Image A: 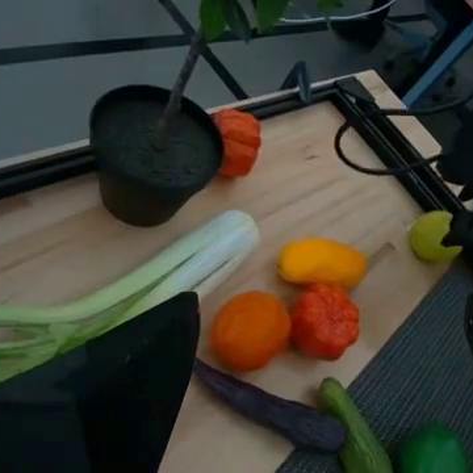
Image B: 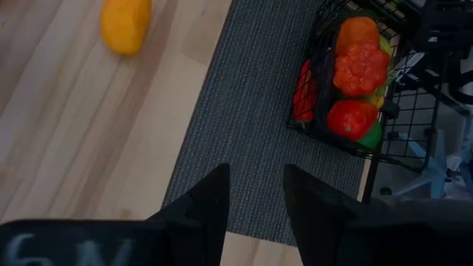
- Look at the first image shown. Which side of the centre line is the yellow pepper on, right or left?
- right
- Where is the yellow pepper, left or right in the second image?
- left
